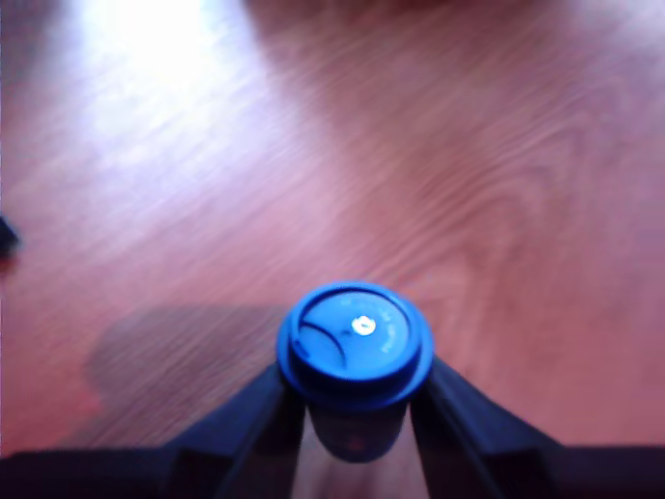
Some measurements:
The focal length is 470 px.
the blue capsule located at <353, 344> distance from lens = 9.1 cm
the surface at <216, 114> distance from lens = 22.6 cm
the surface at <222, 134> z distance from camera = 21.9 cm
